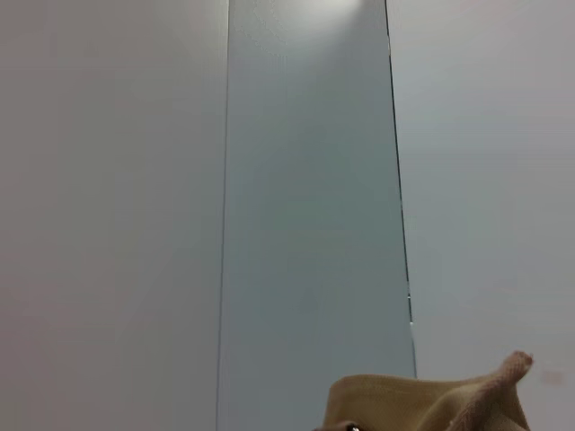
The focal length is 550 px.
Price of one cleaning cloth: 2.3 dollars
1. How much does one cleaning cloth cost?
2.3 dollars
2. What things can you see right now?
pale panels and a tan cloth-like item
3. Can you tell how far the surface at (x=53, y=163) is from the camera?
49.7 cm
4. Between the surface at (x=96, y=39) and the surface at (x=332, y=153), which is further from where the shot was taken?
the surface at (x=332, y=153)
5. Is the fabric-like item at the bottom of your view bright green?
no, it's tan
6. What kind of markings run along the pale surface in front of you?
Thin, roughly vertical seam lines divide it into panels.
